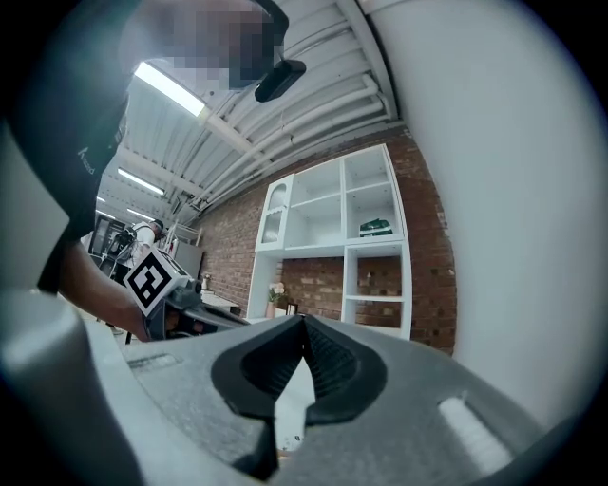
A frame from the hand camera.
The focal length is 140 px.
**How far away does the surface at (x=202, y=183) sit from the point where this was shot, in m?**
2.898 metres

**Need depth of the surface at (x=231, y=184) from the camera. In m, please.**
2.279 metres

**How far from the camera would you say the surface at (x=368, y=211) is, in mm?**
953 millimetres

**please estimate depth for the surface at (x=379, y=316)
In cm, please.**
77.4 centimetres

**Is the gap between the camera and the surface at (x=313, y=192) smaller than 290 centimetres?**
yes

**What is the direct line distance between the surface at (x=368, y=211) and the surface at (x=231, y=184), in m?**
2.328 metres

